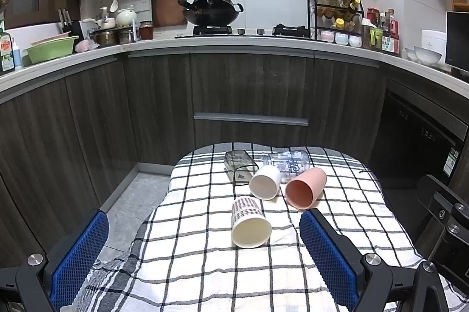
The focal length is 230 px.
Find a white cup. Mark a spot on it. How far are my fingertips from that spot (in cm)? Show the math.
Where the fingertips would meet: at (203, 205), depth ≈ 13.1 cm
White cup: at (266, 182), depth ≈ 50.1 cm
Ahead = object depth - fingertip depth = 50.1 - 13.1 = 37.0 cm
Right of the fingertips ≈ 13.9 cm
Down from the fingertips ≈ 4.9 cm
Straight-line distance = √(ahead² + right² + down²) = √(37.0² + 13.9² + 4.9²) = 39.8 cm
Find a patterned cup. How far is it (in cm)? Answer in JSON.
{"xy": [250, 222], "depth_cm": 37.6}
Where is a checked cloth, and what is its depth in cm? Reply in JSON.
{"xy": [206, 303], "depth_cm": 29.5}
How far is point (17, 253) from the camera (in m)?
0.534
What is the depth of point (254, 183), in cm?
51.6
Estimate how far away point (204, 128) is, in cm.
122.5
